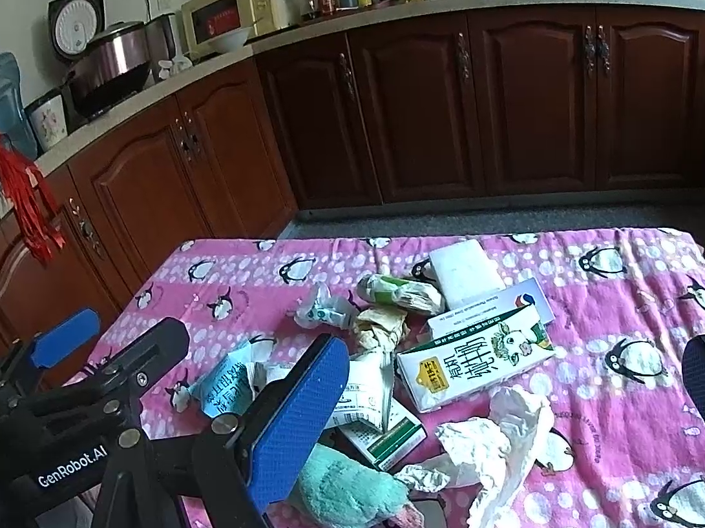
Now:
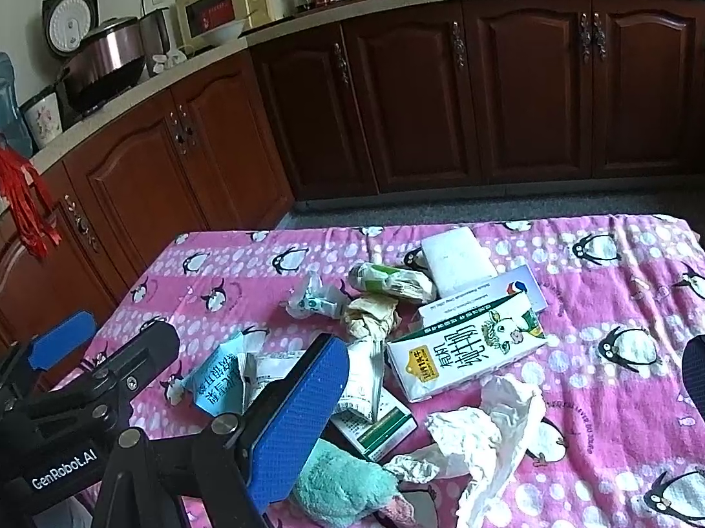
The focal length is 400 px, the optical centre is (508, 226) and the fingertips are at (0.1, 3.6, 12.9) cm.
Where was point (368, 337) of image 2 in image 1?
[378, 348]
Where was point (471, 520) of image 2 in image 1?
out of view
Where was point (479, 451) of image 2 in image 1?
[489, 460]
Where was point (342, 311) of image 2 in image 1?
[351, 322]
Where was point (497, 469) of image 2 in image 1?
[506, 478]
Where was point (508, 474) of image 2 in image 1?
[517, 484]
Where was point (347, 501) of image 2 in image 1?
[358, 510]
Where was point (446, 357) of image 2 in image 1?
[456, 369]
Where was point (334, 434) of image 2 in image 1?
[344, 444]
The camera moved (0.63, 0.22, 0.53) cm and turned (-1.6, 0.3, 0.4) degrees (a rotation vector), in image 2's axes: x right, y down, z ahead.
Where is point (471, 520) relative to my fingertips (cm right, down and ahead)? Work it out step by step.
Same point in image 1: out of view, so can't triangulate
Depth by eye ~ 19.4 cm
Right of the camera ~ -2.3 cm
Down from the camera ~ 17.9 cm
From the fingertips = (right, down, depth) - fingertips = (-2.3, 17.9, 19.4) - (0.1, 3.6, 12.9) = (-2.4, 14.3, 6.5) cm
Between the fingers? no
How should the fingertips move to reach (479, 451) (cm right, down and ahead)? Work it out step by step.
Same point in image 1: (489, 460)
Lens distortion: too large to triangulate
Depth by eye ~ 23.0 cm
Right of the camera ~ -1.9 cm
Down from the camera ~ 14.6 cm
From the fingertips = (right, down, depth) - fingertips = (-1.9, 14.6, 23.0) - (0.1, 3.6, 12.9) = (-2.0, 11.0, 10.1) cm
Between the fingers? no
